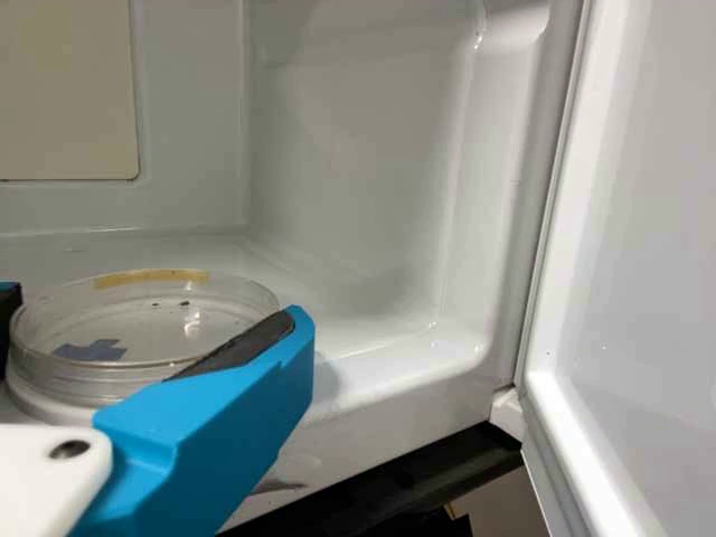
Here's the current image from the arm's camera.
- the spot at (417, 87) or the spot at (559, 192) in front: spot at (559, 192)
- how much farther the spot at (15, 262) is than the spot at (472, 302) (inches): 2.6
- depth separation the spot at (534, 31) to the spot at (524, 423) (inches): 1.2
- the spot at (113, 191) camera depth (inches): 14.0
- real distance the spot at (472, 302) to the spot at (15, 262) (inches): 10.0
